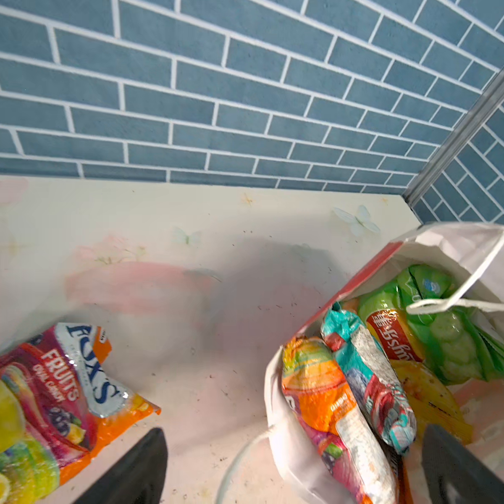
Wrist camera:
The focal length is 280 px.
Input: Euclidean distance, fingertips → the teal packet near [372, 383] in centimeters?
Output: approximately 15.8 cm
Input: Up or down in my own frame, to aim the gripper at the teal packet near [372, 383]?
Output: down
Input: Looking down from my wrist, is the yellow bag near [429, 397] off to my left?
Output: no
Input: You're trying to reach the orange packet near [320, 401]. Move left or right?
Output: right
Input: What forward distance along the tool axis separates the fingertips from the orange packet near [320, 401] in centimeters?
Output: approximately 8.7 cm
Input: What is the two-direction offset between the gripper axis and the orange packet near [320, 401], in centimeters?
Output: right 2.2 cm, then down 8.5 cm
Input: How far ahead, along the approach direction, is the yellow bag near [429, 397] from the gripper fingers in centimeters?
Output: approximately 12.1 cm
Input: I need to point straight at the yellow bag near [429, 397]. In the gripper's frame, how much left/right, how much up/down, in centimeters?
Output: right 12.7 cm, then down 12.1 cm
